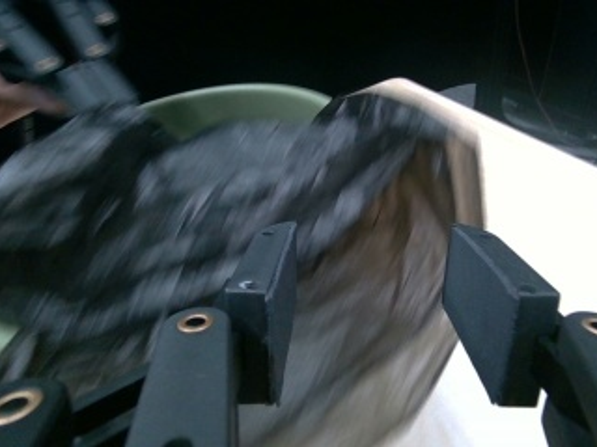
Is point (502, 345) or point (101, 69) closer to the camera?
point (502, 345)

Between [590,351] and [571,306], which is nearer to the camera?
[590,351]

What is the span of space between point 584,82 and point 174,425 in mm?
1800

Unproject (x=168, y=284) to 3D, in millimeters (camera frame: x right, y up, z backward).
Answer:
(-44, -21, -142)

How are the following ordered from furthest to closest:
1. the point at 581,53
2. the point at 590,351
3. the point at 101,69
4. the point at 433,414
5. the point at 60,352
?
the point at 581,53, the point at 433,414, the point at 101,69, the point at 60,352, the point at 590,351

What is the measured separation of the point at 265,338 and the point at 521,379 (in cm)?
4.7

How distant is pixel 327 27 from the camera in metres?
1.265

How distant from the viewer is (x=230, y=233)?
146mm

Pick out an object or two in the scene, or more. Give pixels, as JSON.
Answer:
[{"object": "thin film", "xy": [366, 270]}]

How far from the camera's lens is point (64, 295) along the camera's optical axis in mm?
142

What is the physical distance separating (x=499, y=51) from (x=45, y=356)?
175.1 centimetres

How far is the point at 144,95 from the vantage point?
1.166 m

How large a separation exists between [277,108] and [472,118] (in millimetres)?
409

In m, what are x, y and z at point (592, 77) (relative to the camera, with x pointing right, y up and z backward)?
(1.057, 0.528, -1.366)

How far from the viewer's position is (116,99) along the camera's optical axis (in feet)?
0.650

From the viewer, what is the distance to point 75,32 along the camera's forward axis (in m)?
0.209

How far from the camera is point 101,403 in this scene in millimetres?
65

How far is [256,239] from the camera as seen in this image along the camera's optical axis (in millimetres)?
90
